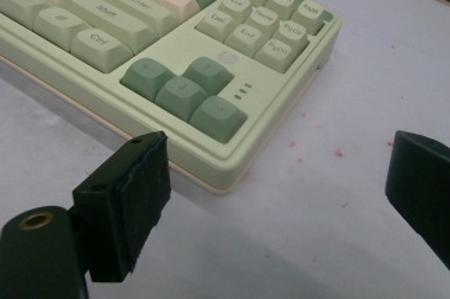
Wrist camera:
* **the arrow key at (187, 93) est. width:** 1.7 cm
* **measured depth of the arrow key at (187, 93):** 13.1 cm
